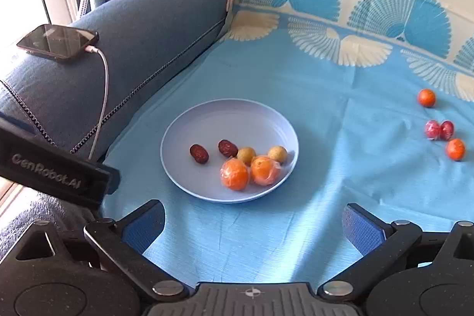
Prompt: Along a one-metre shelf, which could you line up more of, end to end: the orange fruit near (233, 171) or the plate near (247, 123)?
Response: the orange fruit

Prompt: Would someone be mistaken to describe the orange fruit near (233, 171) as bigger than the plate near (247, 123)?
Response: yes

